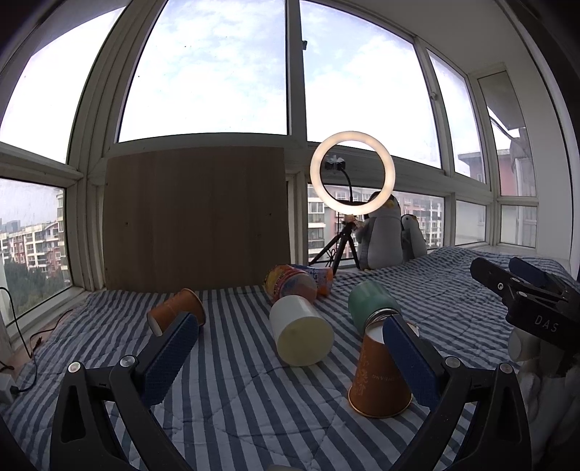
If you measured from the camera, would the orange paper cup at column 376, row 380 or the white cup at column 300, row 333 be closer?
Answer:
orange paper cup
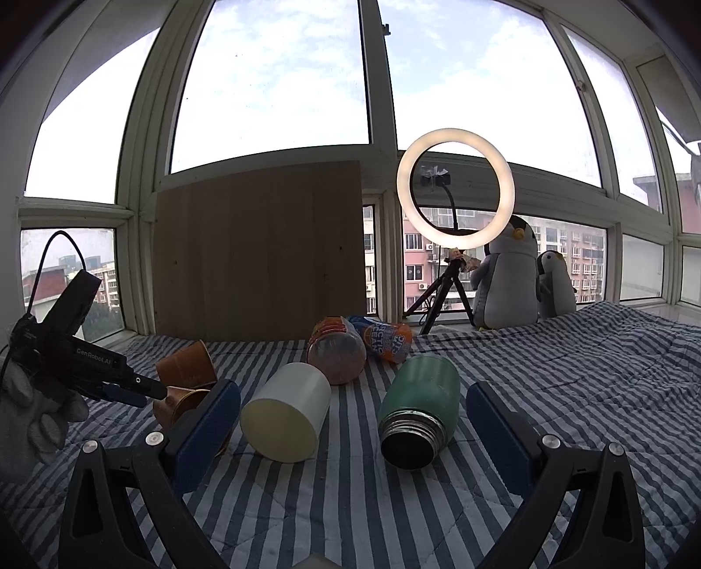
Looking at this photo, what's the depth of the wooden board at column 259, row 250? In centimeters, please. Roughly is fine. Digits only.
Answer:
54
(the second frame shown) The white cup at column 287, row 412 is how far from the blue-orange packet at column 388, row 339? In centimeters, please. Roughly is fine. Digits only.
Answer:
24
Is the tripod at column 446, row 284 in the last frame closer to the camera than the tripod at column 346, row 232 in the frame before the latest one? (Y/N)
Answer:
Y
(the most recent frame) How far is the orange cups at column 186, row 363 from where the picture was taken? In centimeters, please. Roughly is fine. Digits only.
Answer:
31
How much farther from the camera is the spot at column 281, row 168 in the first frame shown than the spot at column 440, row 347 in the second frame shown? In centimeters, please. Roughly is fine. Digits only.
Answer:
13
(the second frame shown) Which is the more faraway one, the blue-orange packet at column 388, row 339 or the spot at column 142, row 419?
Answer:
blue-orange packet at column 388, row 339
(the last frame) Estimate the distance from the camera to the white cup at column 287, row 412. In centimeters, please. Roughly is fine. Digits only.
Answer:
20
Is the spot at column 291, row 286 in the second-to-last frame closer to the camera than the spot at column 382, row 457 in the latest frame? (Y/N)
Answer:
N
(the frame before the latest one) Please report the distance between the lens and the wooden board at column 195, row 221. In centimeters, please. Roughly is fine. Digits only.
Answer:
53
